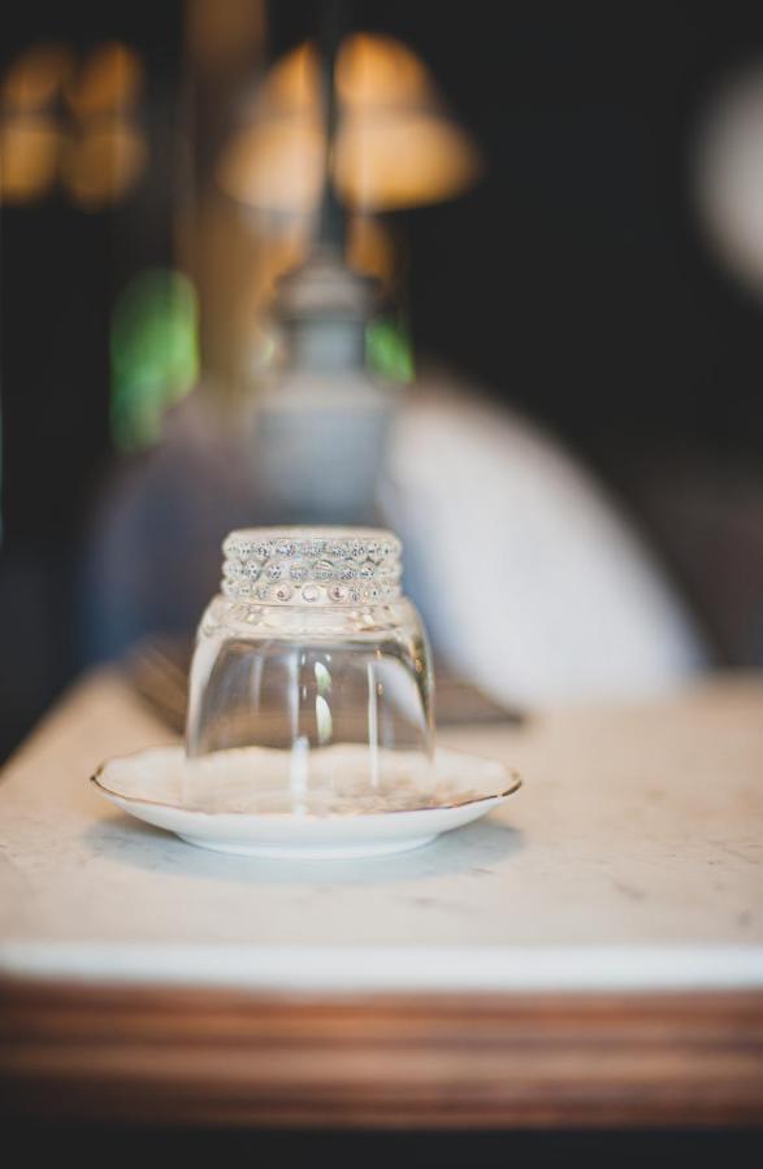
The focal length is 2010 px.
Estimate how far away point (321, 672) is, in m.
0.689
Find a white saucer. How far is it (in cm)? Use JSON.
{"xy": [311, 825], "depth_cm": 64.7}
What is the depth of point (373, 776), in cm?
71.7
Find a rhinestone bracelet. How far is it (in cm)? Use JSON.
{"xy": [312, 566], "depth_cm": 68.6}
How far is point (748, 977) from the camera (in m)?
0.577
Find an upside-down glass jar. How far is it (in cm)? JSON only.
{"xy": [310, 678], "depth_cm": 69.0}
